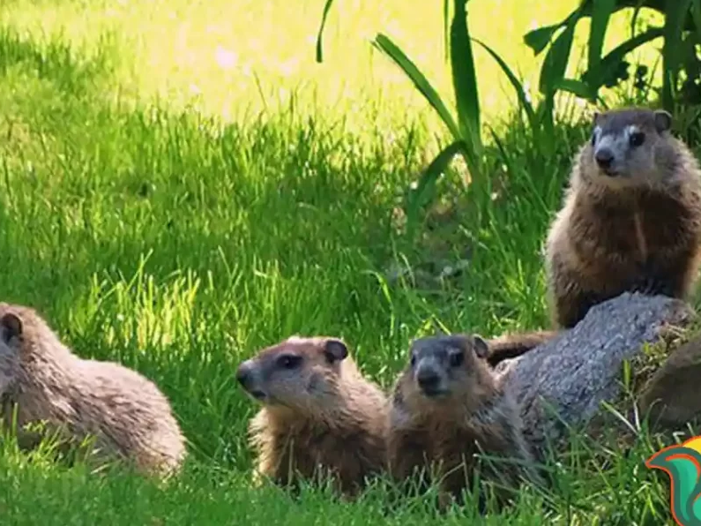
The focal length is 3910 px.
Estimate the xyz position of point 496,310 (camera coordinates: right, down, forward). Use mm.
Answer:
(617, 199, 16455)

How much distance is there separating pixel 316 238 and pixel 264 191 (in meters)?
1.10

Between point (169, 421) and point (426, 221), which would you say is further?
point (426, 221)

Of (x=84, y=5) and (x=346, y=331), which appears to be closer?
(x=346, y=331)

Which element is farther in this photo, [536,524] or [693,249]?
[693,249]

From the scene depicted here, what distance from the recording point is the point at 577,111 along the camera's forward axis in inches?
806

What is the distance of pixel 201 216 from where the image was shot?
60.9 ft

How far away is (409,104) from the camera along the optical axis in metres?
22.2

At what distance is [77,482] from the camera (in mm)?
11712

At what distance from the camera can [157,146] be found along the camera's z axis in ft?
65.5

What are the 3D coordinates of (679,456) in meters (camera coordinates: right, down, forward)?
(0.89, 0.52, 10.53)

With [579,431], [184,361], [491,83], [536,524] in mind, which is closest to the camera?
[536,524]

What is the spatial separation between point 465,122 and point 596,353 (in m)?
3.09

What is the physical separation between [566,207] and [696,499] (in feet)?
14.4

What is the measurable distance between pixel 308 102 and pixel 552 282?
24.7 feet

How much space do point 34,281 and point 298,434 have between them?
114 inches

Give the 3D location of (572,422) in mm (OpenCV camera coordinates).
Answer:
(757, 542, 13300)

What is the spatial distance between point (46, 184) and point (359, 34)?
20.0 feet

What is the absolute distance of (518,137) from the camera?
1869 centimetres

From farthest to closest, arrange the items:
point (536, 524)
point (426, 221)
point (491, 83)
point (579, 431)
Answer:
point (491, 83) > point (426, 221) > point (579, 431) > point (536, 524)

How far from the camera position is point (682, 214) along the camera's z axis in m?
14.1

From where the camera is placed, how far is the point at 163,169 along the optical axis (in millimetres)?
19606

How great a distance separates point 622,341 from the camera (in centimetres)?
1349
